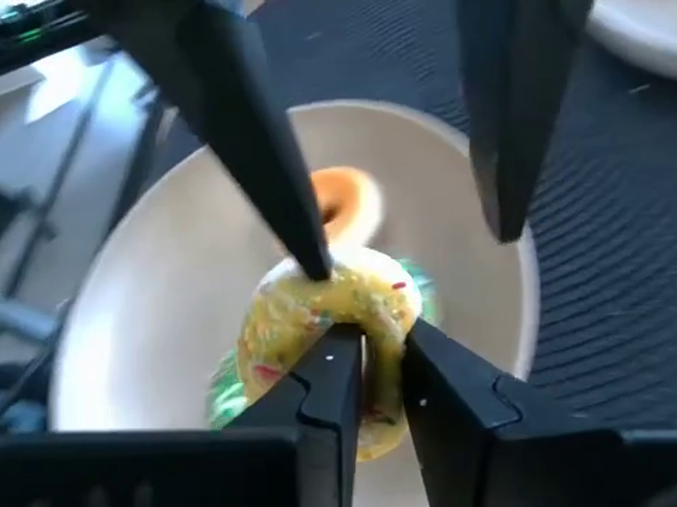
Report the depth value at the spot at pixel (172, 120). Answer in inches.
12.0
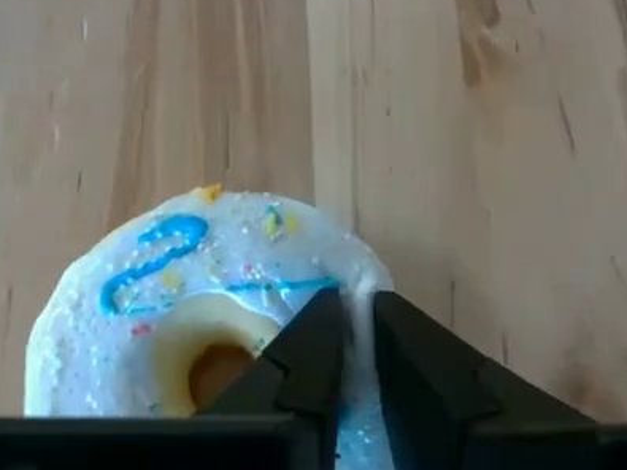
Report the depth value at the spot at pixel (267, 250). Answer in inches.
4.0
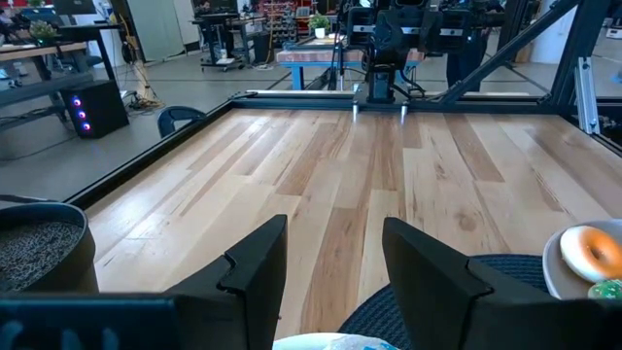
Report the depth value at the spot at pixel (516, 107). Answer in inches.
26.7
